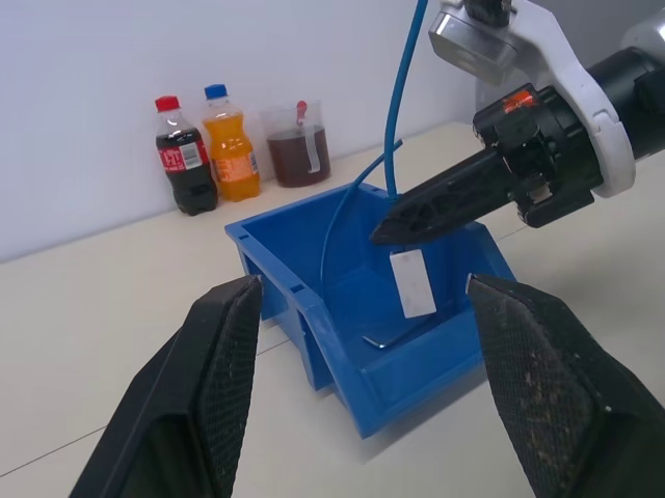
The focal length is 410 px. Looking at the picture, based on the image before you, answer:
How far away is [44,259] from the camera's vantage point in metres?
0.536

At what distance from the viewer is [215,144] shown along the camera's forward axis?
0.594 meters

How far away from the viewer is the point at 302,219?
325 mm

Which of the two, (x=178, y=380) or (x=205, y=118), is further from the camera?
(x=205, y=118)

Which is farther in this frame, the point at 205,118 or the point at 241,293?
the point at 205,118

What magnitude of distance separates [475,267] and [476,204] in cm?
6.6

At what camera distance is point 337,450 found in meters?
0.220

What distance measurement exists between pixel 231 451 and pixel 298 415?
0.184 m

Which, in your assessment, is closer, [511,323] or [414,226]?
[511,323]

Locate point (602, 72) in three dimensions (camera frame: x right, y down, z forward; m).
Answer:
(0.116, -0.077, 0.174)

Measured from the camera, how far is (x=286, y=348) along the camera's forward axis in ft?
0.980

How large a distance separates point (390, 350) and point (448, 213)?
0.375 feet

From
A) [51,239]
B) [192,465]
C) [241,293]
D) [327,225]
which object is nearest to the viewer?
[192,465]

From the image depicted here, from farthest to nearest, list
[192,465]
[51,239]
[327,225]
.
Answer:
[51,239]
[327,225]
[192,465]

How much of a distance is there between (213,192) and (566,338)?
23.17 inches

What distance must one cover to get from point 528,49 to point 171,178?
511 millimetres

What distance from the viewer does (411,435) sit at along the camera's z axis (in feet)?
0.727

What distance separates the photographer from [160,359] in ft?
0.223

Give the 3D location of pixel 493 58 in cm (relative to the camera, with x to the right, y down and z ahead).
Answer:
(7.0, -8.4, 17.7)

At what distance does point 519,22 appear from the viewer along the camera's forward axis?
16.6cm

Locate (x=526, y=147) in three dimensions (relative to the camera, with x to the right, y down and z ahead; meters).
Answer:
(0.078, -0.042, 0.165)

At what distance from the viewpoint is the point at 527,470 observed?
7.4cm

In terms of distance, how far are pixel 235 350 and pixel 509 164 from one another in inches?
5.65
